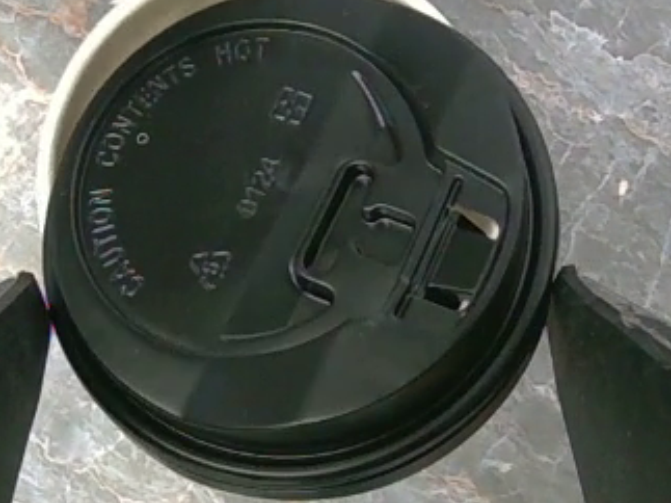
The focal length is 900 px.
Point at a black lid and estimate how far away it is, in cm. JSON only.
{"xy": [306, 217], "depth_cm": 14.0}
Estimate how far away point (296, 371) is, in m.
0.131
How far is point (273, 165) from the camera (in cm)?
14.5
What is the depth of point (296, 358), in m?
0.132
